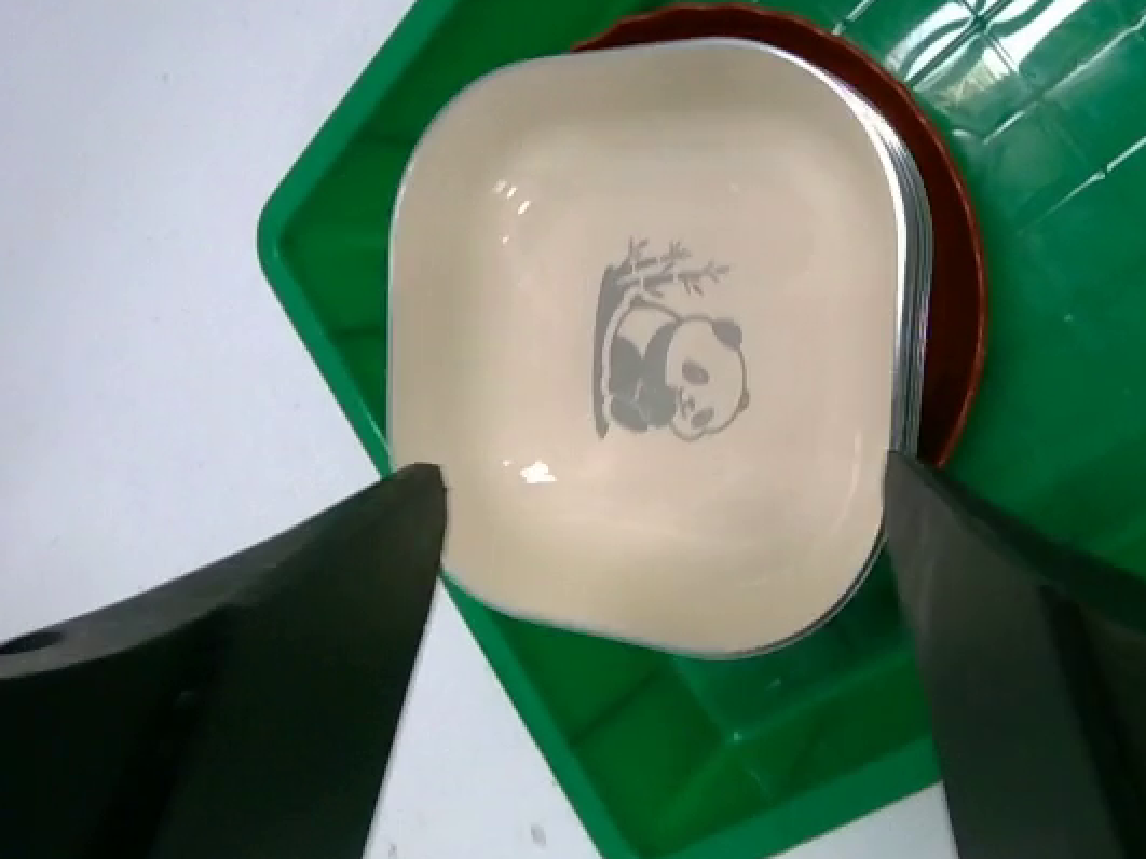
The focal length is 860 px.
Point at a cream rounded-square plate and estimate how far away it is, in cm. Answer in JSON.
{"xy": [655, 262], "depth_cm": 23.3}
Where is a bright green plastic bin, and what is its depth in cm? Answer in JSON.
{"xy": [1134, 26], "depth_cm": 21.0}
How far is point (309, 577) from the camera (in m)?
0.10
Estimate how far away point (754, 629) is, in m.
0.20
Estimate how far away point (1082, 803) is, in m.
0.08
